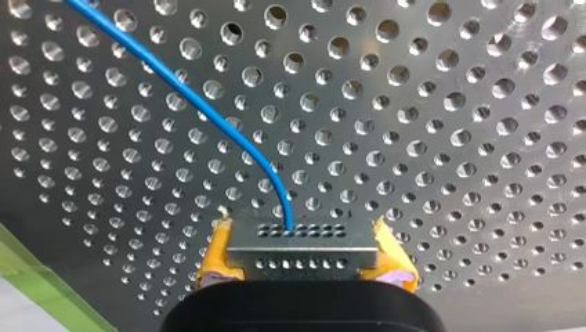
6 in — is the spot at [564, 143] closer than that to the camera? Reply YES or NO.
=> NO
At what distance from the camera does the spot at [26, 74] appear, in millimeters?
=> 195 mm
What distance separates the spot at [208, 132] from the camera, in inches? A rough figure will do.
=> 8 in
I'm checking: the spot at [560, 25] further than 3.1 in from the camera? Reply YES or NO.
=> YES
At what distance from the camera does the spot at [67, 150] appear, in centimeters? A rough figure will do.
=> 22 cm
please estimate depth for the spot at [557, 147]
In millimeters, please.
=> 197 mm
